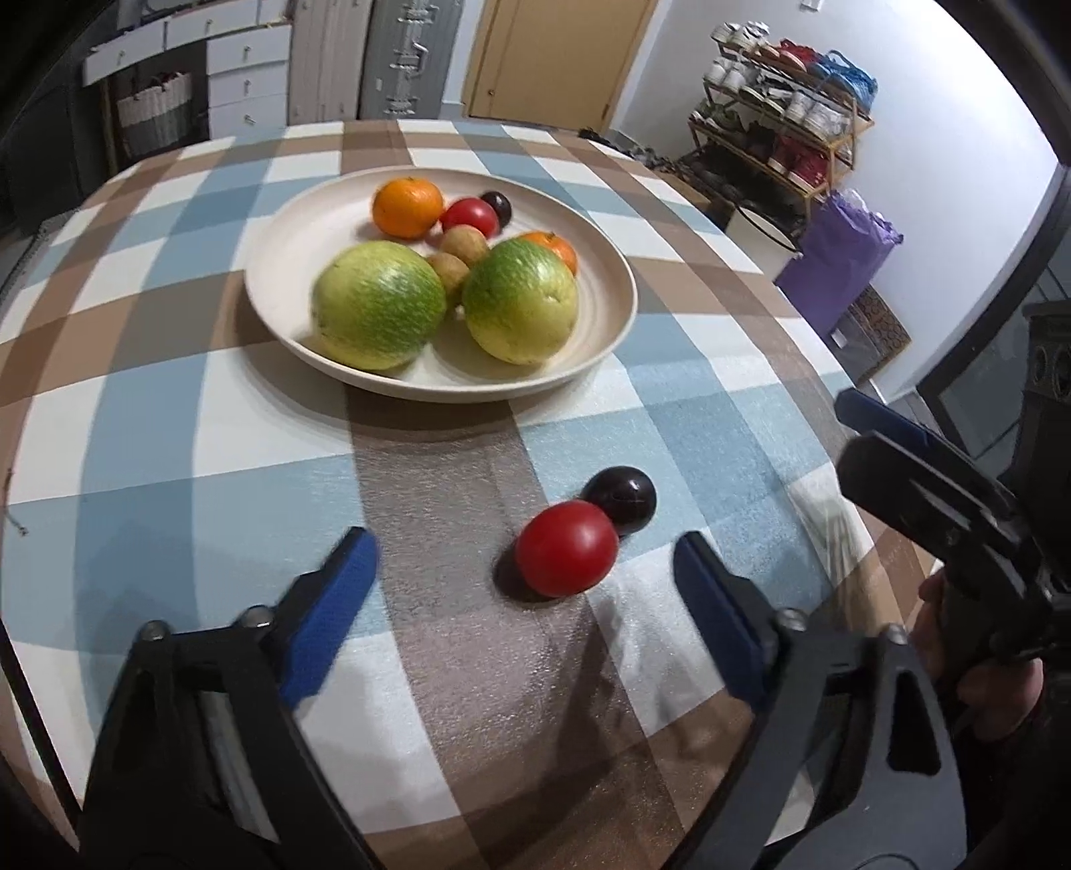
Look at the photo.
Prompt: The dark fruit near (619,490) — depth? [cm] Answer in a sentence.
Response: In camera coordinates, the dark fruit near (619,490) has a depth of 13.5 cm.

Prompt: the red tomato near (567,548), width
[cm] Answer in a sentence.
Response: The real width of the red tomato near (567,548) is roughly 3.1 cm.

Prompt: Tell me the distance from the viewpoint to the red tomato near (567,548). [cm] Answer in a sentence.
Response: From where the picture was taken, the red tomato near (567,548) is about 11.5 cm away.

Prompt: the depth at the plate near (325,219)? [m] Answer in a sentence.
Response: The plate near (325,219) has a depth from the camera of 0.200 m.

